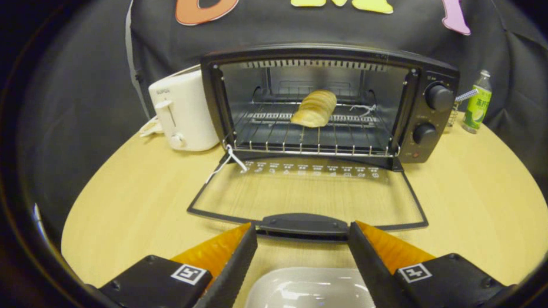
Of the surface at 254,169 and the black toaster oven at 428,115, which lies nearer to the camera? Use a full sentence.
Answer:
Checking the surface at 254,169 against the black toaster oven at 428,115, the one with less depth is the black toaster oven at 428,115.
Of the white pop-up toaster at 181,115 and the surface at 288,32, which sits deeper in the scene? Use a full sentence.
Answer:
From the camera's viewpoint, the farther of the white pop-up toaster at 181,115 and the surface at 288,32 is the surface at 288,32.
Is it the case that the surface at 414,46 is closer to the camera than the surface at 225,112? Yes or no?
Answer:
no
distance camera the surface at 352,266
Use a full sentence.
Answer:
Looking through the camera, the surface at 352,266 is about 5.6 in away.
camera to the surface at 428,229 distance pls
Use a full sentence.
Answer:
The camera sees the surface at 428,229 at a depth of 6.0 in.
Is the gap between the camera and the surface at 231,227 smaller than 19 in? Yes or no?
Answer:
yes
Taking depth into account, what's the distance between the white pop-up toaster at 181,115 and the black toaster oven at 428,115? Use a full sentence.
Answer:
A string stretched from the white pop-up toaster at 181,115 to the black toaster oven at 428,115 would measure 13.5 in.
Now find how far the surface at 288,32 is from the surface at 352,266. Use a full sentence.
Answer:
In the real scene, the surface at 352,266 and the surface at 288,32 are separated by 26.0 in, point to point.
